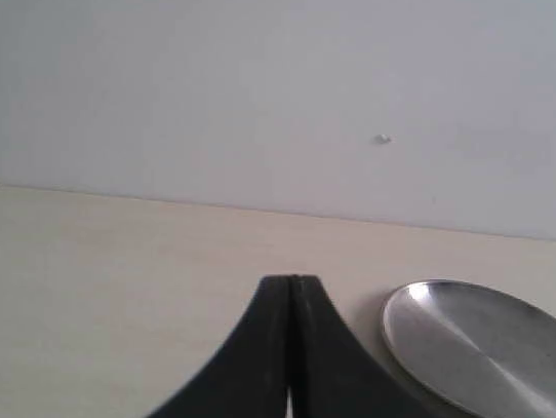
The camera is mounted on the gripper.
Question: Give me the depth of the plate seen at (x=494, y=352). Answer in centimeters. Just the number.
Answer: 47.7

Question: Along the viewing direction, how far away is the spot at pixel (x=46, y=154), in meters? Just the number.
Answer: 0.667

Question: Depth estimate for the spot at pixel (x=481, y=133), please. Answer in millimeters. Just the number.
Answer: 634

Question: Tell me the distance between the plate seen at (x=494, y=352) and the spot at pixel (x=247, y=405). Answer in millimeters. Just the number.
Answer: 469

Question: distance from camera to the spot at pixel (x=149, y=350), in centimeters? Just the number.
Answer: 43.6

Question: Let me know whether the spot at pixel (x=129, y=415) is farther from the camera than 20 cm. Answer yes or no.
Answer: Yes

